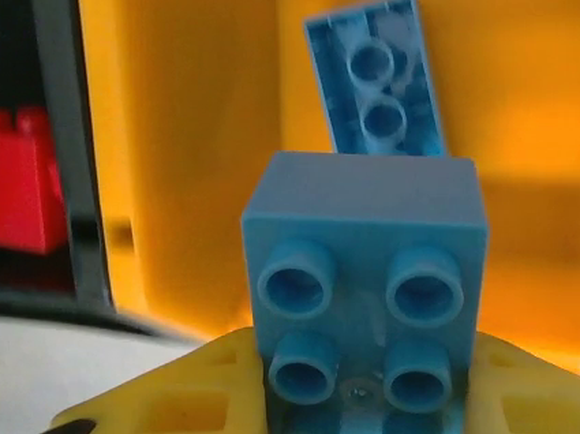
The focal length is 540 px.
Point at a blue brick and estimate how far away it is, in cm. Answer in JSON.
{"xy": [363, 295], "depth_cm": 7.4}
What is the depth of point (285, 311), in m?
0.071
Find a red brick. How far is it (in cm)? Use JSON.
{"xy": [14, 179], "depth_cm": 17.3}
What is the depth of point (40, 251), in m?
0.179
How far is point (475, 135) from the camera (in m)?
0.166
